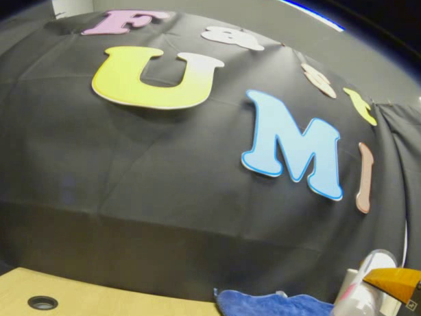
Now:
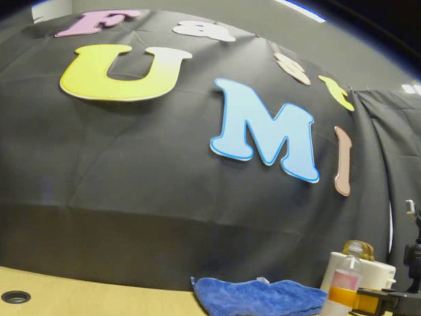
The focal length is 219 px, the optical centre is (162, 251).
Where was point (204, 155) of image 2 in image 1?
[235, 169]
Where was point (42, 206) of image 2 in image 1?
[72, 211]
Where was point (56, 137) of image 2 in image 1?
[88, 141]
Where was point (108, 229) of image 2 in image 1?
[138, 238]
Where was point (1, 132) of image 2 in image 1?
[30, 132]
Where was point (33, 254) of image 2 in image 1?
[59, 258]
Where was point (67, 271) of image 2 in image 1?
[92, 276]
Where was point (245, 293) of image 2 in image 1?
[266, 307]
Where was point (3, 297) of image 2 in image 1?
[29, 302]
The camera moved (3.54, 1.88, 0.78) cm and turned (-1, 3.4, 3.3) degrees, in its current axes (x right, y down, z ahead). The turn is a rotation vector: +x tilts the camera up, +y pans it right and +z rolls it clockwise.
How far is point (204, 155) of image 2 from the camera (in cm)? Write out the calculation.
Match in image 1: (235, 169)
Lens distortion: too large to triangulate
Estimated depth ≈ 48.6 cm
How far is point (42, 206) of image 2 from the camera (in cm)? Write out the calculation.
Match in image 1: (72, 211)
Lens distortion: too large to triangulate
Estimated depth ≈ 44.0 cm
